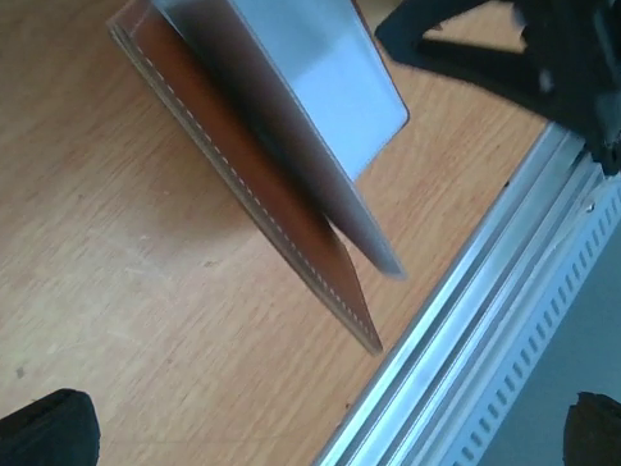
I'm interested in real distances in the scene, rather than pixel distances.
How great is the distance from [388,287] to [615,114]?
0.453 feet

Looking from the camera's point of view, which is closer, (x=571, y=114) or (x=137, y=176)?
(x=571, y=114)

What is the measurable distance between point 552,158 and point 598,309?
0.506 feet

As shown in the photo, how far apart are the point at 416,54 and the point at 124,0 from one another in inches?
3.71

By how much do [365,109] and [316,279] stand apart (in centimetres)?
10.8

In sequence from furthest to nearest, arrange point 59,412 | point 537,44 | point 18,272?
point 18,272
point 537,44
point 59,412

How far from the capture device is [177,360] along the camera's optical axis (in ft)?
0.620

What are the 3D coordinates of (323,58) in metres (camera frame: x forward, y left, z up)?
(0.187, -0.005, 0.065)

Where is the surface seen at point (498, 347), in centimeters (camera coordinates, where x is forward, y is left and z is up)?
(31.6, -12.1, -7.4)

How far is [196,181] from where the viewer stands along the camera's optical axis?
7.11 inches

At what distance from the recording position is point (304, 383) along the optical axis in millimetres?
229

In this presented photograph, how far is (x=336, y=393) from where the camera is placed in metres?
0.242

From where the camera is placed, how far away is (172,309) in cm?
18.4

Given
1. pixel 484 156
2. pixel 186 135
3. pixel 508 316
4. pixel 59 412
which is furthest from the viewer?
pixel 508 316

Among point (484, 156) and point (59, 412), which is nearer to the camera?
point (59, 412)

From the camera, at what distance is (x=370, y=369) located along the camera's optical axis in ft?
0.834

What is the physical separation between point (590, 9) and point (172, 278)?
0.149m

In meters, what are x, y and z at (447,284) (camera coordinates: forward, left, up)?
(0.278, -0.077, -0.029)

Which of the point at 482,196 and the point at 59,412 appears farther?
the point at 482,196

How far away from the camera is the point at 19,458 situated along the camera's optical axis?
73 mm

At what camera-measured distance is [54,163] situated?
0.153 metres

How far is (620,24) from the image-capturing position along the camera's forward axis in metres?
0.114
